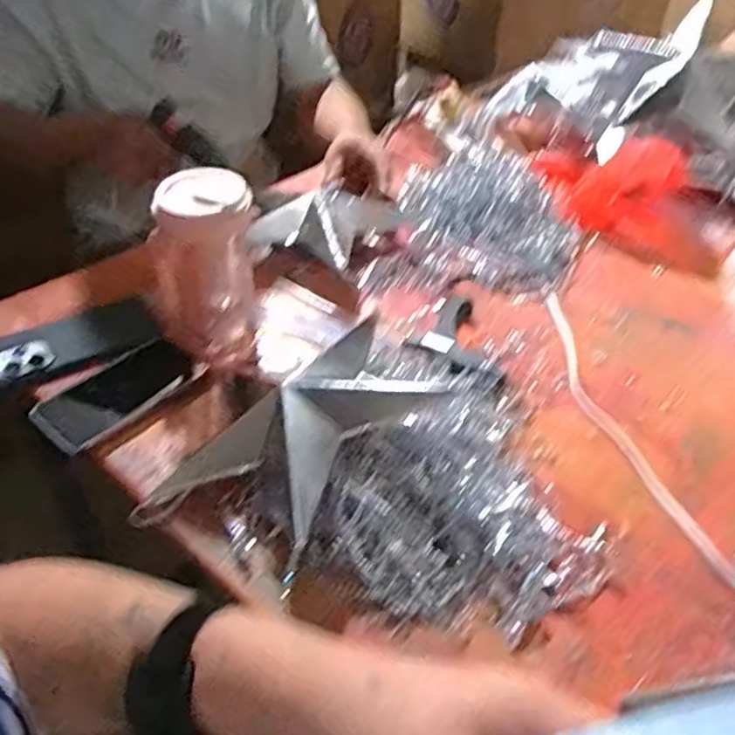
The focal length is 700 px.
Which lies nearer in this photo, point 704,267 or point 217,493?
point 217,493

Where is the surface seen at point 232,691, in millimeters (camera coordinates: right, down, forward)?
(-54, 131, 282)

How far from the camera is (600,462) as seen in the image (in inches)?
23.83

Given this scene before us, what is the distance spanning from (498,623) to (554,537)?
3.15 inches

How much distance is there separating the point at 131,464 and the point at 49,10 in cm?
78.3

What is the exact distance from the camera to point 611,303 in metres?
0.783

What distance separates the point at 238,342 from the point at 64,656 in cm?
43.9

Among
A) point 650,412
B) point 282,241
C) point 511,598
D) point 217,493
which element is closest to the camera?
point 511,598

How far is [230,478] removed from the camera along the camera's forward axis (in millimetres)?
568

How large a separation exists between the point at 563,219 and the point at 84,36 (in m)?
0.778

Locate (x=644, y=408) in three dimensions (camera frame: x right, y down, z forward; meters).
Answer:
(0.259, 0.039, 0.650)

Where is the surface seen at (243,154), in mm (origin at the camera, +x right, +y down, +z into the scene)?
(-224, -384, 1253)

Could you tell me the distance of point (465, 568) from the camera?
511 millimetres

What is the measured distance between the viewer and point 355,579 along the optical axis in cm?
50.6

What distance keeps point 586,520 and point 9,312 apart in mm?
635

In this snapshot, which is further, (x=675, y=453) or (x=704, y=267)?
(x=704, y=267)

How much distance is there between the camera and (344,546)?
518mm

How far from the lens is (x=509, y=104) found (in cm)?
103.6

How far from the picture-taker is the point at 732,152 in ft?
2.998

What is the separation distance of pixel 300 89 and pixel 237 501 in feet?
2.923

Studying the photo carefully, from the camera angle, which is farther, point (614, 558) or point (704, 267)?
point (704, 267)

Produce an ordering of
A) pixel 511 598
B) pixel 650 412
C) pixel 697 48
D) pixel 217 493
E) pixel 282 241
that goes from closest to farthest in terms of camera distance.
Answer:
pixel 511 598 < pixel 217 493 < pixel 650 412 < pixel 282 241 < pixel 697 48

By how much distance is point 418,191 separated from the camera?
943 millimetres
